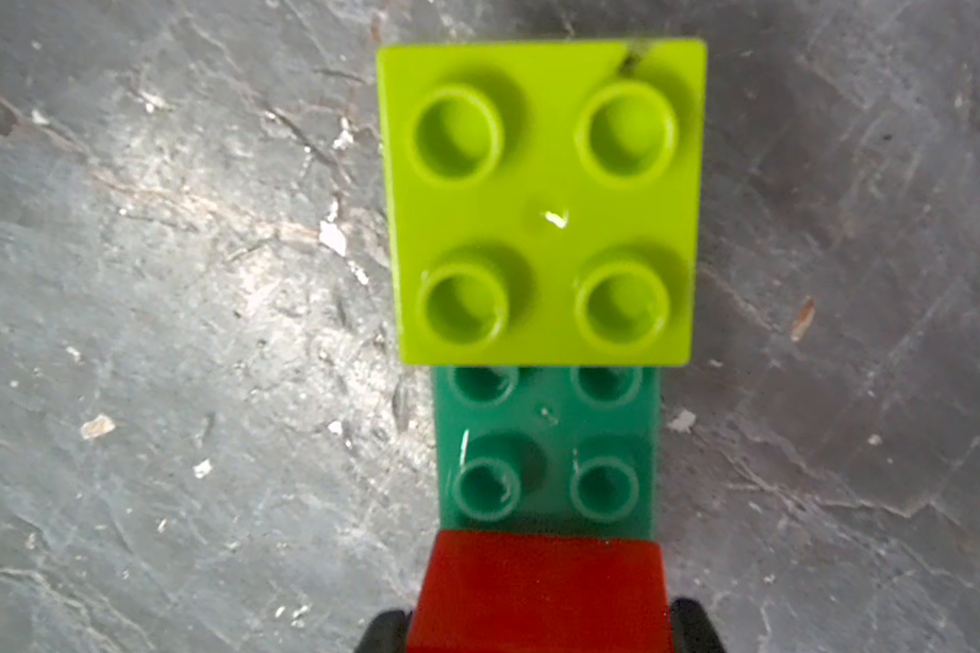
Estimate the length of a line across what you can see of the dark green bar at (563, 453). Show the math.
Actual size ~ 2.9 cm
Opposite edges: (436, 453), (655, 453)
Size in the image = 655 - 436 = 219 px
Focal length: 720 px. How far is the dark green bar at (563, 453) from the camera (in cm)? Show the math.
Distance from the camera = focal length * actual size / size in the image = 720 * 2.9 / 219 = 9.5 cm
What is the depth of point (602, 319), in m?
0.08
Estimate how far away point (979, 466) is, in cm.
12.1
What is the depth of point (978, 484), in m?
0.12
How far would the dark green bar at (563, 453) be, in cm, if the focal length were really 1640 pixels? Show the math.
Distance from the camera = focal length * actual size / size in the image = 1640 * 2.9 / 219 = 21.7 cm
